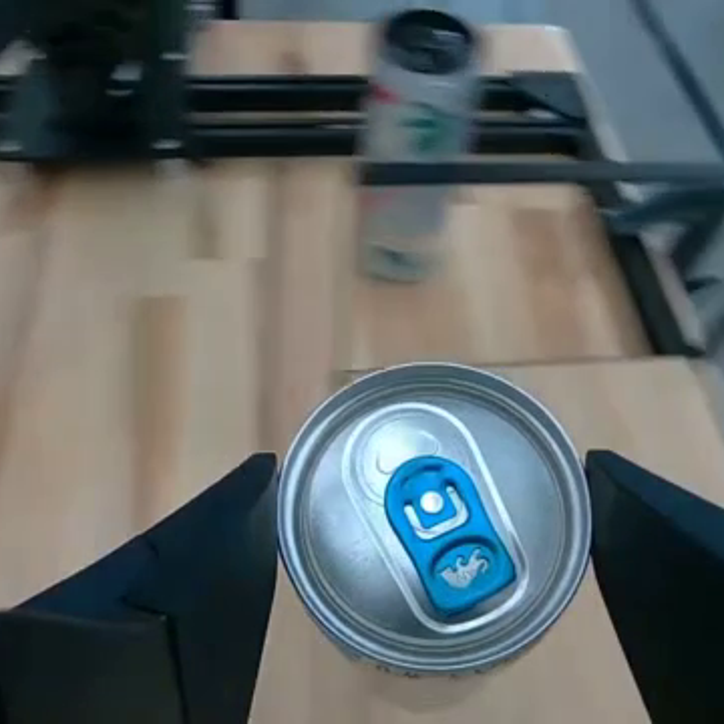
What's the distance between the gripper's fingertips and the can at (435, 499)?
6 mm from the fingertips.

